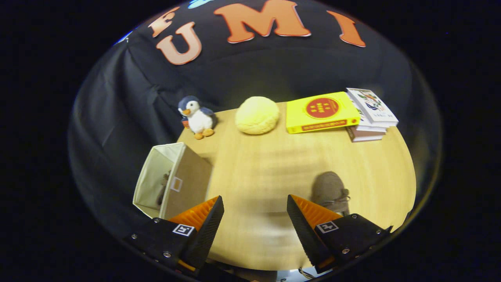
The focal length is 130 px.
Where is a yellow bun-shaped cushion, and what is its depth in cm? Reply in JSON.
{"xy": [256, 116], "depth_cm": 41.6}
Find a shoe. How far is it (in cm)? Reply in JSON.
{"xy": [331, 197], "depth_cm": 22.4}
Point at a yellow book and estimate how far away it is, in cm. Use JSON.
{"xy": [321, 112], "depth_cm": 39.6}
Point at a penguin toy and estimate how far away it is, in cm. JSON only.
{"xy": [200, 116], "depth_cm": 51.6}
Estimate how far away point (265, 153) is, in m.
0.43
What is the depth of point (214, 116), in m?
0.57
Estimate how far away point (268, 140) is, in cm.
46.1
